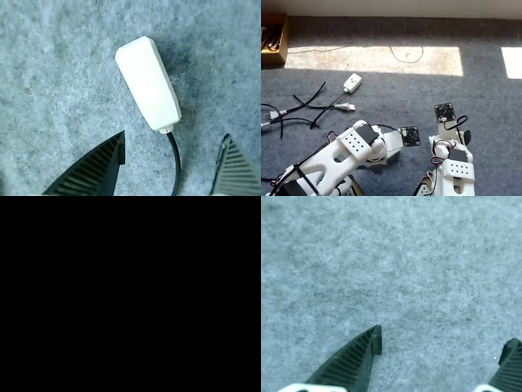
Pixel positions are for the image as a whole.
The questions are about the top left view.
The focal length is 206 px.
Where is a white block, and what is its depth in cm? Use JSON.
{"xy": [148, 82], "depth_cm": 10.7}
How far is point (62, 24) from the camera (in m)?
0.127
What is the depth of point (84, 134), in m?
0.154
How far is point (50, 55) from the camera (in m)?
0.135
